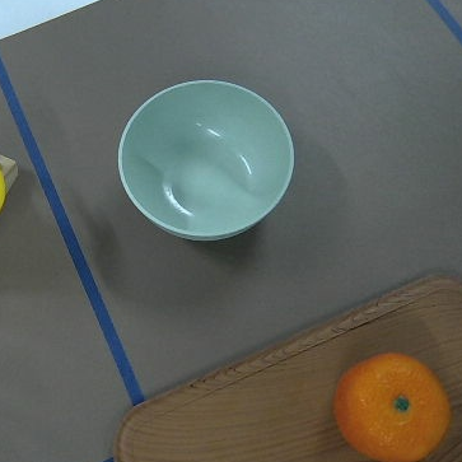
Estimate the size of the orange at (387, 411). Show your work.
Physical size ≈ 7.0 cm
Opposite edges: (343, 434), (440, 385)
Size in pixels = √((440 - 343)² + (434 - 385)²) = 109 px
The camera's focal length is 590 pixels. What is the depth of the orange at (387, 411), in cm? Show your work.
Distance from the camera = focal length × physical size / size in pixels = 590 × 7.0 / 109 = 37.9 cm
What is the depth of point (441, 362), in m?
0.432
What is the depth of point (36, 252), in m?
0.495
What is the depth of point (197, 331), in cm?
46.3
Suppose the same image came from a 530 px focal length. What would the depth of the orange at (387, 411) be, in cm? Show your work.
Distance from the camera = focal length × physical size / size in pixels = 530 × 7.0 / 109 = 34.0 cm
